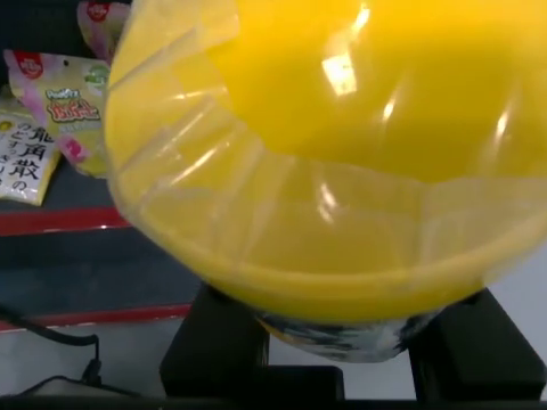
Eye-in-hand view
distance camera to point (103,49) = 648 mm
the yellow bag at (11,160) depth from viewpoint = 652 mm
the green-pink bag at (73,114) depth = 576 mm
est. distance the green-pink bag at (73,114) to the yellow bag at (11,160) = 168 mm
point (91,343) observed depth = 993 mm
point (99,203)-point (129,358) closer to camera = point (99,203)
